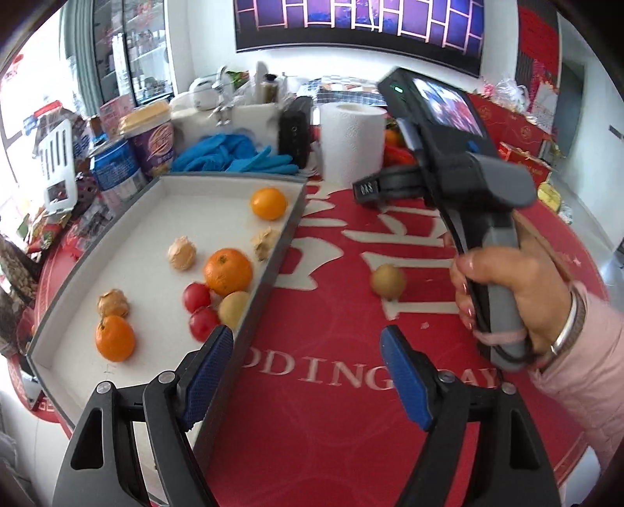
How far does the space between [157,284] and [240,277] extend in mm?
92

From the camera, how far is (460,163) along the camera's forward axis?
0.088 metres

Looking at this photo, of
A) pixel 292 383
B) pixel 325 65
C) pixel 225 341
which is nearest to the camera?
pixel 225 341

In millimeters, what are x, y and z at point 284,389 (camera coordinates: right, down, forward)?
(-14, 78, 137)

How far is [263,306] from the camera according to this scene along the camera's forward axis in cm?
17.2

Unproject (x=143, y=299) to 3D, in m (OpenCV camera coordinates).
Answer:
(-0.146, 0.030, 0.177)

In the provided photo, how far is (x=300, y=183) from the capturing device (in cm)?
23.4

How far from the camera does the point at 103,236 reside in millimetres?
194

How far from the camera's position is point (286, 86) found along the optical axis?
1.422 metres

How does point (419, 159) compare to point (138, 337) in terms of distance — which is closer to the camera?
point (419, 159)

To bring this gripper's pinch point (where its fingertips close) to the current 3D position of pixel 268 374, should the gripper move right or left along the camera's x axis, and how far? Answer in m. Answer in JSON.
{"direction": "left", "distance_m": 0.024}

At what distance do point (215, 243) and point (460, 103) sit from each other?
0.820 ft

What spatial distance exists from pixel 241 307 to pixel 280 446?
3.66 inches

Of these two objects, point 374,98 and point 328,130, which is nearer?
point 328,130

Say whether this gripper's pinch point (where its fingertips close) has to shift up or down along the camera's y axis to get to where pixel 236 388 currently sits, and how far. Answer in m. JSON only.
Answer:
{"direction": "down", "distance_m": 0.045}

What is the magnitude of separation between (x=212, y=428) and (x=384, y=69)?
6.799 feet

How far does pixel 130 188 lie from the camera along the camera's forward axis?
0.226 m

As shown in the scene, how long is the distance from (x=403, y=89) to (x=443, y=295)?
0.537 ft

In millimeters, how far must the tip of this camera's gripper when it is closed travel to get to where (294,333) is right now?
36

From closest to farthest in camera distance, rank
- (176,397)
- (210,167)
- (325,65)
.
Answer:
(176,397)
(210,167)
(325,65)

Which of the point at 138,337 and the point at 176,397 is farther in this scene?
the point at 138,337

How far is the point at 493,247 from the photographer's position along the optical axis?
9.7 cm

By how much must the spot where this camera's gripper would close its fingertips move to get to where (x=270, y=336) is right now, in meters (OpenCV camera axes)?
(-0.025, 0.015, 0.032)

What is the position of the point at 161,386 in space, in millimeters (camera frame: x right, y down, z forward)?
(-49, 41, 63)

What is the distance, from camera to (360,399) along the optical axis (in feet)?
0.431

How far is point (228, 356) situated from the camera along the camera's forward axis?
10.4cm

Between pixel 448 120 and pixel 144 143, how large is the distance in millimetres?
326
